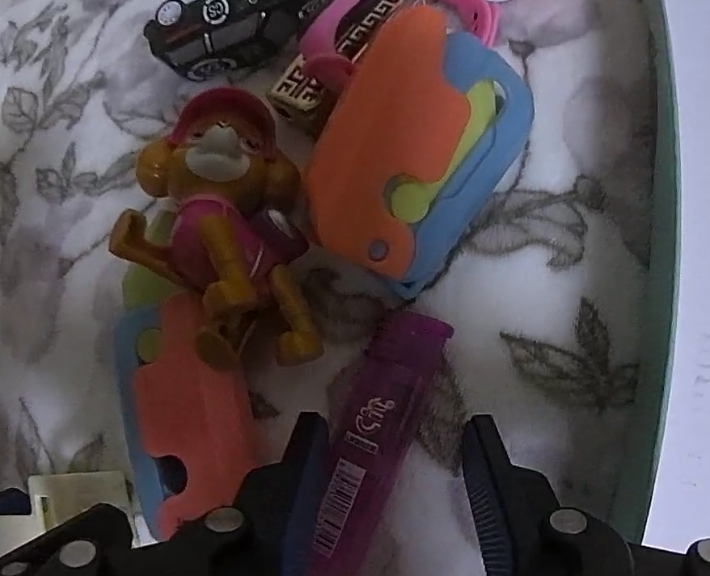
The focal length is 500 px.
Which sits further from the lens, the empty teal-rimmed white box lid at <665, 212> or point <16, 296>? point <16, 296>
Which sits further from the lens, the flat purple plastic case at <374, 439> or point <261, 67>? point <261, 67>
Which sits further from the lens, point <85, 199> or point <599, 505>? point <85, 199>
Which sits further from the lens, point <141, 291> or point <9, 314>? point <9, 314>
